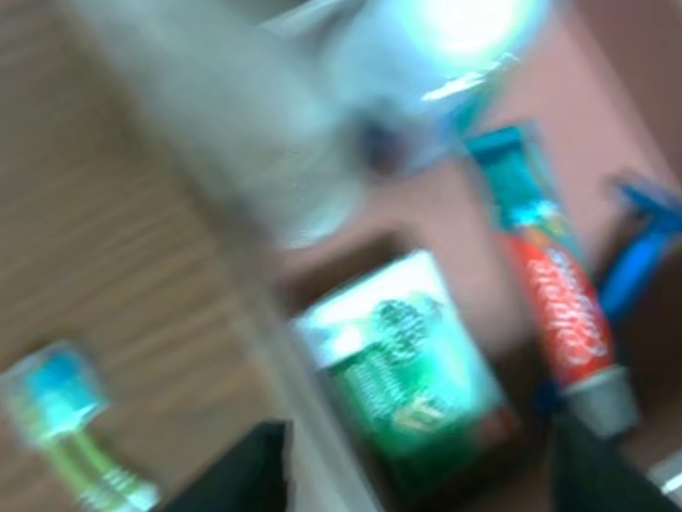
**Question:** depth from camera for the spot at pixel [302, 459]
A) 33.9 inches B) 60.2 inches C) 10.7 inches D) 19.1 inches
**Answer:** C)

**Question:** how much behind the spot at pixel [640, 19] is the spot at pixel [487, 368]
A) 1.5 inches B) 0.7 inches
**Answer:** A)

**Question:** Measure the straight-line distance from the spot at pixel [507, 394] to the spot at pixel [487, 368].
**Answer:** 0.6 inches

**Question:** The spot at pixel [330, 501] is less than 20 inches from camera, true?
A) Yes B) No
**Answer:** A)

